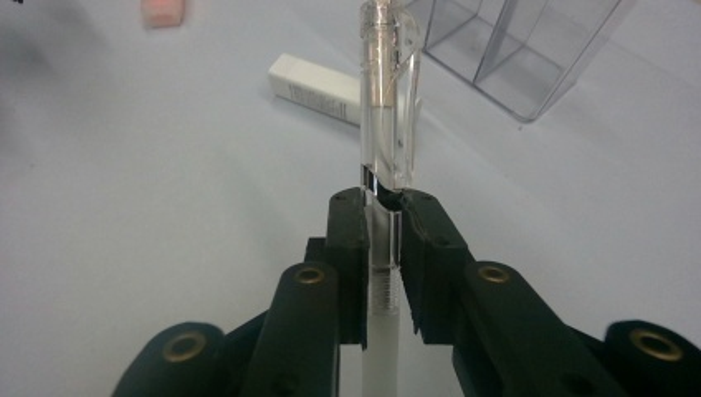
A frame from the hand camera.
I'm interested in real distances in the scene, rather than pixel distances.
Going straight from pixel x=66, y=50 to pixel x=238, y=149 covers 0.154 m.
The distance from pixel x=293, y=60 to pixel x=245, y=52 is 0.053 m.
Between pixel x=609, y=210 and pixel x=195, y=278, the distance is 0.214 m.
